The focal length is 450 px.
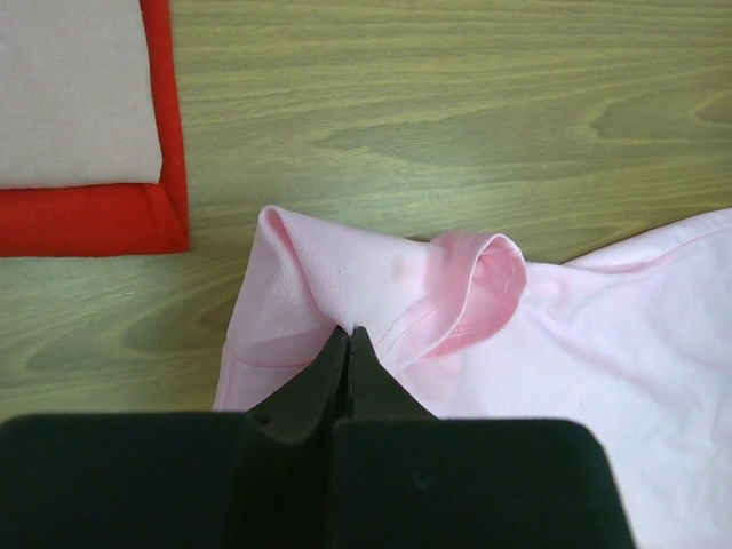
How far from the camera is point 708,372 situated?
35.3 cm

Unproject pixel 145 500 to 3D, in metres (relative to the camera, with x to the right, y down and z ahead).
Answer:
(-0.015, 0.015, 0.030)

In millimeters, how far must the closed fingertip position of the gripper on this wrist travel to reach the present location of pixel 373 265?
27

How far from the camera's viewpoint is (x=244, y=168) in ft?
0.694

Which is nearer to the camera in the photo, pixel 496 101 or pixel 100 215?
pixel 100 215

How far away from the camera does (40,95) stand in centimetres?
15.0

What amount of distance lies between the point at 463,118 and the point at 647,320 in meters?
0.204

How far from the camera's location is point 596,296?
30.0 cm

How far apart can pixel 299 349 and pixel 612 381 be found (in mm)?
256

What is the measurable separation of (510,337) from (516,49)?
17.4 cm

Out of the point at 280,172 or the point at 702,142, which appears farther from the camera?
the point at 702,142

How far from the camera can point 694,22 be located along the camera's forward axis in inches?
12.73

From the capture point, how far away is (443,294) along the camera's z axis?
179 millimetres

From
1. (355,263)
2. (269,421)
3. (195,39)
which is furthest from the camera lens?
(195,39)

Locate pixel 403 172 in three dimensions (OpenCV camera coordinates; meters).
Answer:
(0.019, -0.058, 0.243)

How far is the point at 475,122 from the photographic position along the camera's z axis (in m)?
0.258

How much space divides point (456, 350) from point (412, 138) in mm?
120

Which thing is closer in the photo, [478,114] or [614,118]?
[478,114]

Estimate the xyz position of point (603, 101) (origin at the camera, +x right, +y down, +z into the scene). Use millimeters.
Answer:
(156, -119, 295)

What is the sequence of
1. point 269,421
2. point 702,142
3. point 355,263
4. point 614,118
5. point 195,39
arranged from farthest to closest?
point 702,142 → point 614,118 → point 195,39 → point 355,263 → point 269,421

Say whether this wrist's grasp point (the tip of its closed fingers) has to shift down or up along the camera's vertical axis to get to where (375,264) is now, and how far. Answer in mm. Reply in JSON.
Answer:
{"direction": "up", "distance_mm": 24}

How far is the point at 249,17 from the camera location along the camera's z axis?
0.680 feet

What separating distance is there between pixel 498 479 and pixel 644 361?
1.156 feet

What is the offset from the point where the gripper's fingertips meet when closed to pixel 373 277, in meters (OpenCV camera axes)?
(0.008, -0.020, 0.010)

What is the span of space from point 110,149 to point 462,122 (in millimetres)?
180

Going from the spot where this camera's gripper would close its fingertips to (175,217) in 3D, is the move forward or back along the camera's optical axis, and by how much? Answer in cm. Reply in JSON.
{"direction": "forward", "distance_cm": 3.7}

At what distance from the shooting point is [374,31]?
23.1 cm
